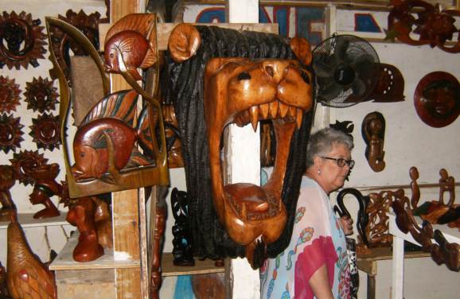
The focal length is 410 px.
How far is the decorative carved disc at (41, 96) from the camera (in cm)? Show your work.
Endpoints: (40, 76), (40, 112)
Physical size: about 21.7 cm
Apparent size = 112 - 76 = 36 px
Distance = focal length * physical size / apparent size = 410 * 21.7 / 36 = 247.1 cm
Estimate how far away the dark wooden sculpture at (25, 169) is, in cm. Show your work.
Endpoints: (38, 150), (18, 180)
Physical size: about 21.4 cm
Apparent size = sqrt((38 - 18)^2 + (180 - 150)^2) = 36 px
Distance = focal length * physical size / apparent size = 410 * 21.4 / 36 = 243.7 cm
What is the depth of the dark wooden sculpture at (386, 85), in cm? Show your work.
Endpoints: (386, 63), (386, 102)
Physical size: about 27.0 cm
Apparent size = 102 - 63 = 39 px
Distance = focal length * physical size / apparent size = 410 * 27.0 / 39 = 283.8 cm
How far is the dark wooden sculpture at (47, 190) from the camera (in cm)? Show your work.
Endpoints: (45, 164), (45, 218)
Physical size: about 31.7 cm
Apparent size = 218 - 164 = 54 px
Distance = focal length * physical size / apparent size = 410 * 31.7 / 54 = 240.7 cm
